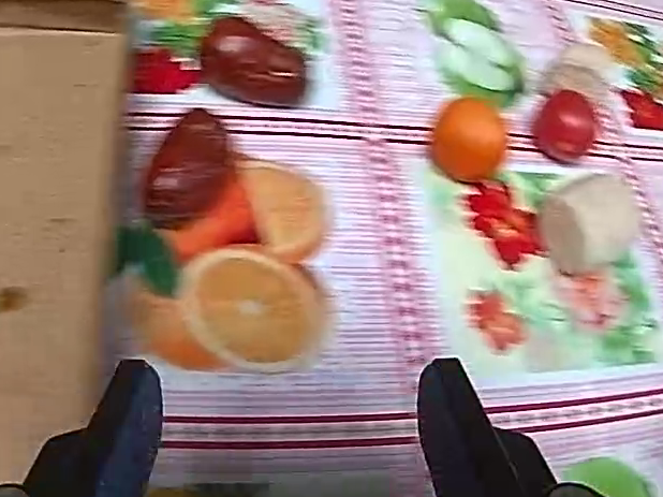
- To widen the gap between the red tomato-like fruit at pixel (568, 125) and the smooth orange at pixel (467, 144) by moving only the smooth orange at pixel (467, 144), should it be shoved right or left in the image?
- left
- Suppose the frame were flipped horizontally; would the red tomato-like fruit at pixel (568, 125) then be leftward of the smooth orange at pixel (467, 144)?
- yes
